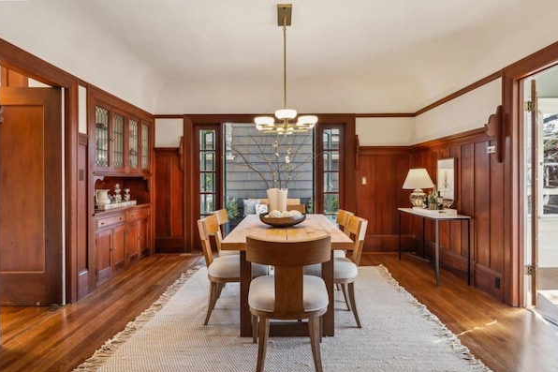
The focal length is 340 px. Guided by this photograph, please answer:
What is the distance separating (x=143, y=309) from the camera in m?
3.18

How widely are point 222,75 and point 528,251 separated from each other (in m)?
4.51

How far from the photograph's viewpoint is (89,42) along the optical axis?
3.60m

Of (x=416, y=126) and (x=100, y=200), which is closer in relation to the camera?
(x=100, y=200)

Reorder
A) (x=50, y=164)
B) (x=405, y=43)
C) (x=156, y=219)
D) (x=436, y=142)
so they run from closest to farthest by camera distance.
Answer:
1. (x=50, y=164)
2. (x=405, y=43)
3. (x=436, y=142)
4. (x=156, y=219)

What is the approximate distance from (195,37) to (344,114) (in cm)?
274

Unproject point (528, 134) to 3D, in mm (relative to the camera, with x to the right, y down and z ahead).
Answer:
(2391, -494, 3220)

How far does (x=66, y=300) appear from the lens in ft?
10.9

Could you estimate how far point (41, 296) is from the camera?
10.7 ft

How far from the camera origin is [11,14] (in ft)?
8.43

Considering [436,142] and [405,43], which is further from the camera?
[436,142]

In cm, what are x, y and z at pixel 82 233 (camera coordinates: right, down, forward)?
(-206, 50, 357)

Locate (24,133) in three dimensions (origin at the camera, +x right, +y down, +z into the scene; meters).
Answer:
(-2.42, -0.50, 3.23)

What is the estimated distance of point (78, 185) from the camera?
137 inches

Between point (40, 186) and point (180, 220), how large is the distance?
256 centimetres

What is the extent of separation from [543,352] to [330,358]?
1.49 metres

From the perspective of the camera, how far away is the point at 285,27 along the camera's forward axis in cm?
352

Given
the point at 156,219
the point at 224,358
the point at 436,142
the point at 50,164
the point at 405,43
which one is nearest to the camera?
the point at 224,358

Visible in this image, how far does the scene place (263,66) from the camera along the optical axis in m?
4.89

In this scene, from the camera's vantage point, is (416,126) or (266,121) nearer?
(266,121)

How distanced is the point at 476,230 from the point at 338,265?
2.10 metres

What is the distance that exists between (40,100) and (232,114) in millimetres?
2840

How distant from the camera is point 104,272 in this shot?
4021 millimetres
